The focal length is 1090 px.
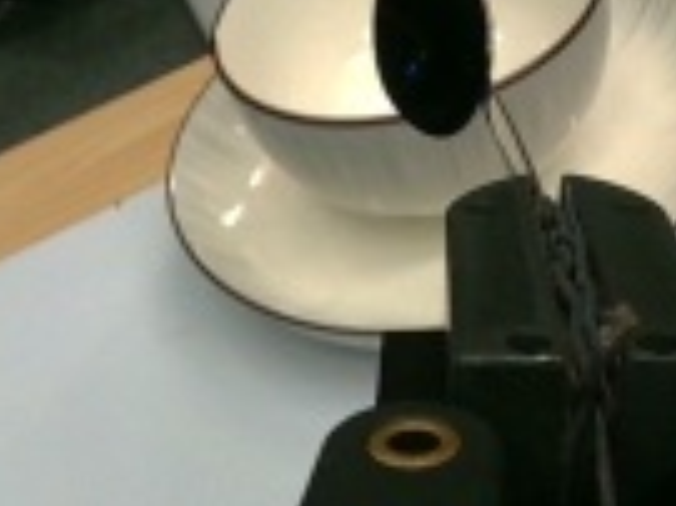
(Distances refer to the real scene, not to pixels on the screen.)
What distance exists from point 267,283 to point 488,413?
0.780ft

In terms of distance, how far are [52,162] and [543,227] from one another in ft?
1.26

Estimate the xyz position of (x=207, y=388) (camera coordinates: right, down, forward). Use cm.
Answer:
(-3.7, 3.9, 32.4)

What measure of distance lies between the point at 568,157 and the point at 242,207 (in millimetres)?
103

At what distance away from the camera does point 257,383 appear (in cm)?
32.0

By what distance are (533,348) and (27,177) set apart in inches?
15.92

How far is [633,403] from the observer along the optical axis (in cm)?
7.8

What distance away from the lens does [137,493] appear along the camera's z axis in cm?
30.6

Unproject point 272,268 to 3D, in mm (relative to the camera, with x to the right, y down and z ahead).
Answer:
(-18, 4, 326)

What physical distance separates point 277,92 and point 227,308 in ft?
0.23

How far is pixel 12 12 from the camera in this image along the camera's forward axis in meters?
1.90

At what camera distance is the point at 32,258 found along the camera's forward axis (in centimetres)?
39.0

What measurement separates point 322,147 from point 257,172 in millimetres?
76

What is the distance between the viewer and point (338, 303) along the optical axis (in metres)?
0.31

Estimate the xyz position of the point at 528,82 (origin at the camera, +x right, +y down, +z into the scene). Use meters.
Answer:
(0.048, -0.042, 0.266)

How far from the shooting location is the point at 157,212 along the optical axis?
387mm

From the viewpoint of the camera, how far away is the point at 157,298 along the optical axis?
357mm

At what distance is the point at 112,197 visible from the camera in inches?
17.07
